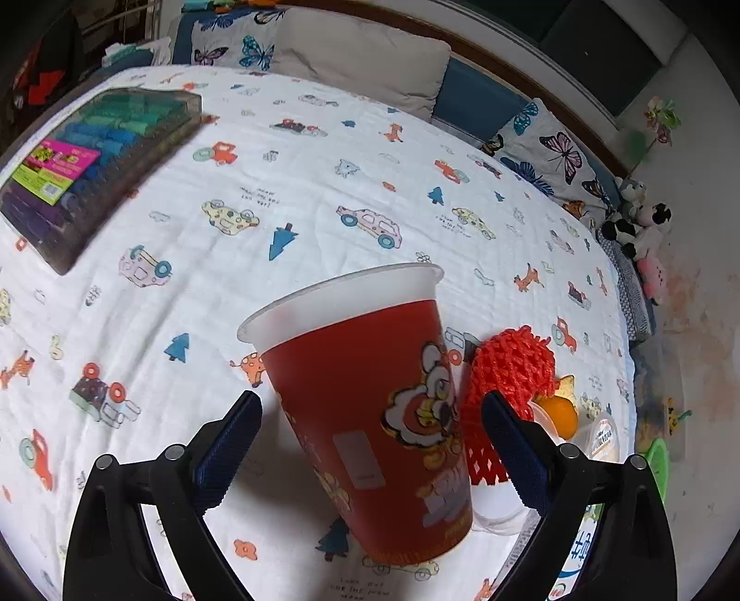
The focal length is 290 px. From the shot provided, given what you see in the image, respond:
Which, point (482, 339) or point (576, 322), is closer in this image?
point (482, 339)

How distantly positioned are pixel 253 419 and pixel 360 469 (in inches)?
2.01

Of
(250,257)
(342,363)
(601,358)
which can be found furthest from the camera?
(601,358)

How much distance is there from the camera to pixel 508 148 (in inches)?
31.31

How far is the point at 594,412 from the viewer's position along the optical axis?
8.50 inches

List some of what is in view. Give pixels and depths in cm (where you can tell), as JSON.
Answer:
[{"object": "printed bedspread", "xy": [296, 204], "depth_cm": 19.9}, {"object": "red cup", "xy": [370, 407], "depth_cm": 8.3}, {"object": "red net", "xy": [509, 370]}, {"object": "clear lid", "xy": [497, 509]}]

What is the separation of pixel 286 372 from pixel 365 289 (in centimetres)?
3.7

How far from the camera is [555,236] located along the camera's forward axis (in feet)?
1.06

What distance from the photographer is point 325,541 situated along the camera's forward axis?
4.52 inches

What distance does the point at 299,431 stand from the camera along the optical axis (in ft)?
0.31

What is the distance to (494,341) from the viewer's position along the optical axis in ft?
0.54

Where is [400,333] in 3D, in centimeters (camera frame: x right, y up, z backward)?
(1.0, -0.6, -8.8)

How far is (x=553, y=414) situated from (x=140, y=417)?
266mm

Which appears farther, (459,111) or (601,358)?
(459,111)

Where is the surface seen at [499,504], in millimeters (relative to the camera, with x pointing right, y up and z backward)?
(90, -131, -150)

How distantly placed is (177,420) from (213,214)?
14.2 cm

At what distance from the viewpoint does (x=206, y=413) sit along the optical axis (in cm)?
12.6

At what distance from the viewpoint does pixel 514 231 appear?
0.28 metres
